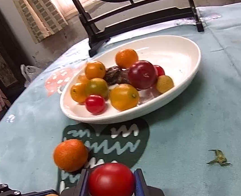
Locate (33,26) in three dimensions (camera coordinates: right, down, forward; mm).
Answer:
(-612, -553, 1087)

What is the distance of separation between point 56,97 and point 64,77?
0.336ft

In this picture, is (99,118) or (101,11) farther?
(101,11)

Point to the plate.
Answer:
(188, 65)

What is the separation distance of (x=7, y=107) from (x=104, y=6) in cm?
160.6

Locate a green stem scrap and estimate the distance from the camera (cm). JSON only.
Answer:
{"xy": [218, 159], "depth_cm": 13.6}

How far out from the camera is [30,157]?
26.7 centimetres

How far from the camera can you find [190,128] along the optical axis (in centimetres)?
18.2

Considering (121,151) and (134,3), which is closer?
(121,151)

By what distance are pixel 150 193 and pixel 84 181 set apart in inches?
1.63

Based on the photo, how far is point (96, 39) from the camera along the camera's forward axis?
58.4cm

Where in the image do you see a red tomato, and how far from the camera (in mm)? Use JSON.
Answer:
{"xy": [111, 184], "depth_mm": 95}

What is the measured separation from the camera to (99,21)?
1.193 meters

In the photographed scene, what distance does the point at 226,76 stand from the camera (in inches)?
8.66

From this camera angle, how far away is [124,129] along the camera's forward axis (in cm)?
22.6

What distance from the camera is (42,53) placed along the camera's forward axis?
1535 mm

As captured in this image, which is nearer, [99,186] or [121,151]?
[99,186]

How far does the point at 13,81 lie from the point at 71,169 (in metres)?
1.777

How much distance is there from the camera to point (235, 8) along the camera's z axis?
17.59 inches

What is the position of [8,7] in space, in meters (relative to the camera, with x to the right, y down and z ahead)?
(-1.034, -0.935, 1.250)
